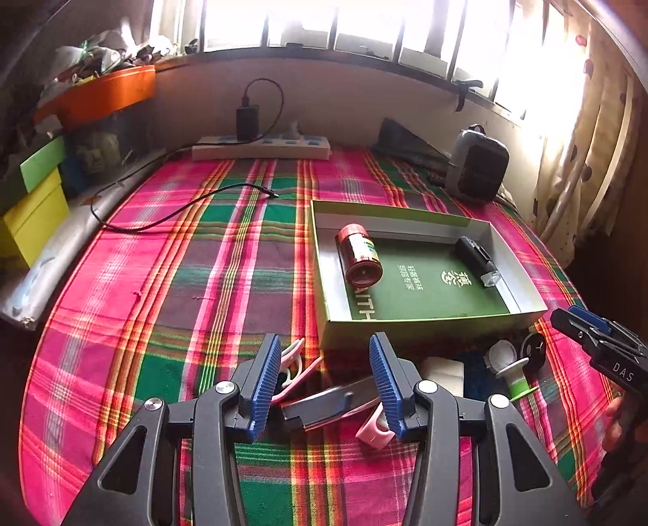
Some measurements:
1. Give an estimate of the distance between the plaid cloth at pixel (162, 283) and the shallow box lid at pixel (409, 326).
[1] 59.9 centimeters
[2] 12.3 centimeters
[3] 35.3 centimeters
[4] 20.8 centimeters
[4] 20.8 centimeters
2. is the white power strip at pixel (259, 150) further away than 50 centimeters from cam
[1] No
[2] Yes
[1] No
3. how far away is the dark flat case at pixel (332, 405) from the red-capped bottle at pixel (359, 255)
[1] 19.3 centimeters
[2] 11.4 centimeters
[2] 11.4 centimeters
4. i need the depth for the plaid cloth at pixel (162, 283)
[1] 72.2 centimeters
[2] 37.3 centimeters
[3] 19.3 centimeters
[3] 19.3 centimeters
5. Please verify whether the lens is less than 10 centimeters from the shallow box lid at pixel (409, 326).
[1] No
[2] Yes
[1] No
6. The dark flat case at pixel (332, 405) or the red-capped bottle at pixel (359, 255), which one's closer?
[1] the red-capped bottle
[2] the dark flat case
[2] the dark flat case
